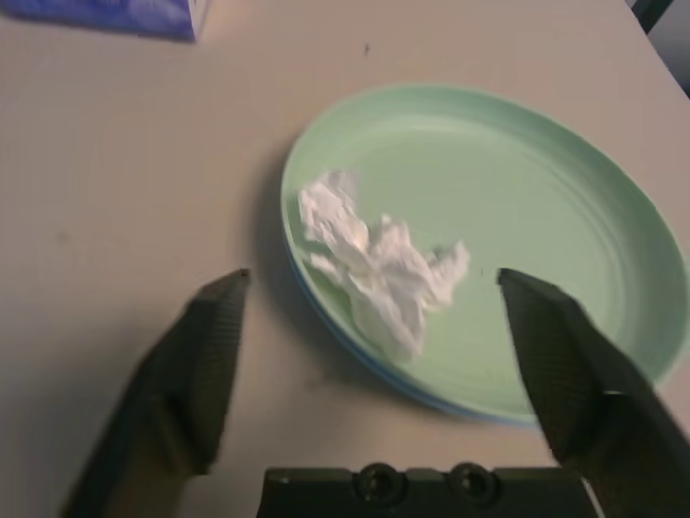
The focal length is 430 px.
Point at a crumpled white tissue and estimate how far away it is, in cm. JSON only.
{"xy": [377, 266], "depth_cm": 19.0}
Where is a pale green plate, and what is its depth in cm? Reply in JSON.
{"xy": [560, 227], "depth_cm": 23.9}
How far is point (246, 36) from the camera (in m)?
0.31
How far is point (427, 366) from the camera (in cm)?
18.7
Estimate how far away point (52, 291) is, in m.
0.19
